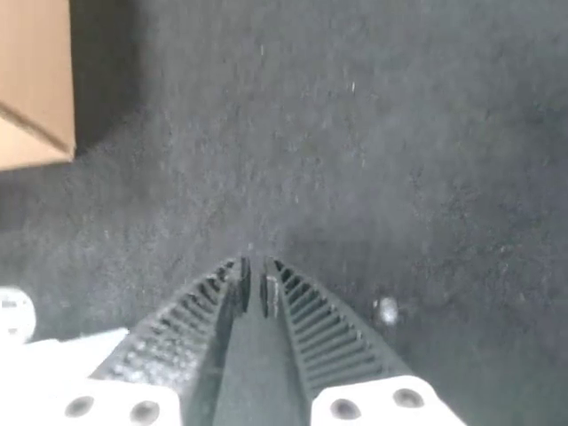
nearer of point (169, 321) and point (97, 111) ... point (169, 321)
depth reading for point (458, 335) (mm) ... 149
point (94, 190) distance to camera (mm) ... 164
